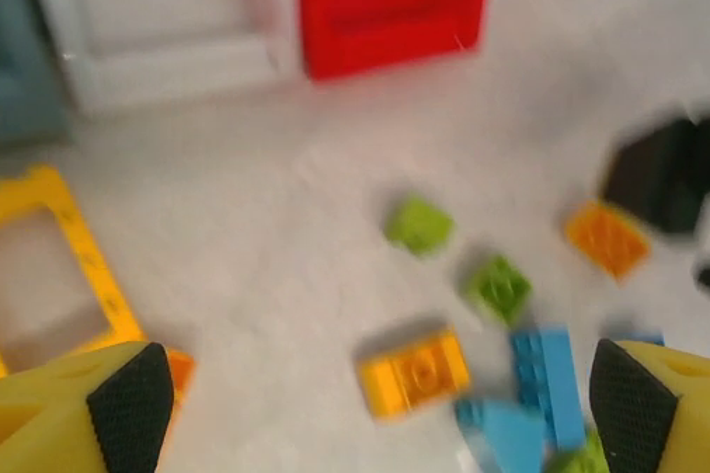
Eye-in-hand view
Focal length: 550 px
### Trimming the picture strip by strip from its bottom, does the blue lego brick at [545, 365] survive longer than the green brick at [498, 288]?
no

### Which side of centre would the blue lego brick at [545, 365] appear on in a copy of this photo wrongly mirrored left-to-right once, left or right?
left

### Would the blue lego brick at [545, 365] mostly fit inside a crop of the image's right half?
yes

